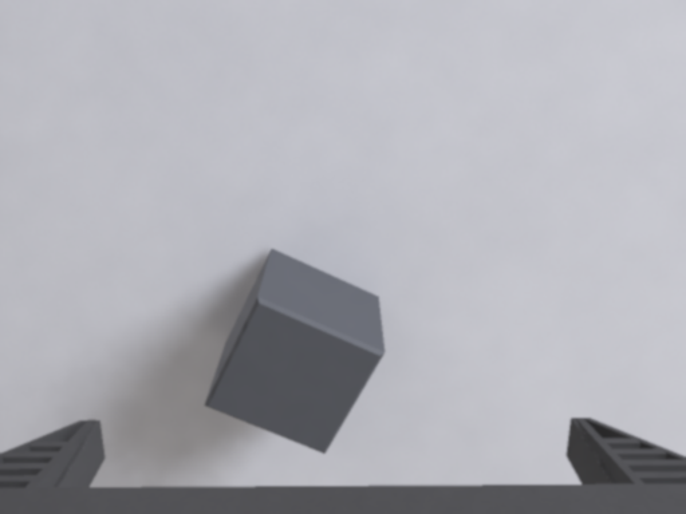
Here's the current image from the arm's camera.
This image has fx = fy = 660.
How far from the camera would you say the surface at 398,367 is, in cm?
About 21.5 cm.
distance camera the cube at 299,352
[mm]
About 171 mm.
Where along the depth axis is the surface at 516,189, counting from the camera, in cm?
About 19.3 cm.
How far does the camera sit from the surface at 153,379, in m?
About 0.217 m.
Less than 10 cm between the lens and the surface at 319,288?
No.
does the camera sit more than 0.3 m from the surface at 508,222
No.
